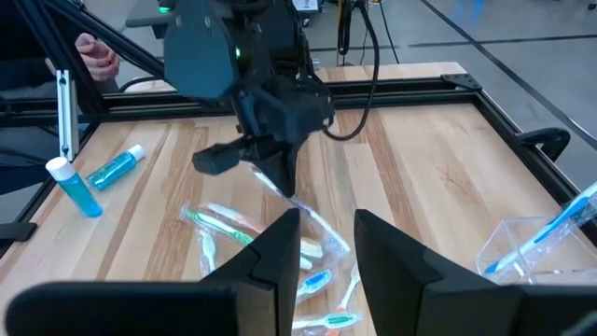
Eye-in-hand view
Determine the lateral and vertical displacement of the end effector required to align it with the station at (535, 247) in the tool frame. Move 22.5 centimeters to the right and 12.3 centimeters down.
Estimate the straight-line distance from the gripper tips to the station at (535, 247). Looks like 30.0 centimeters.
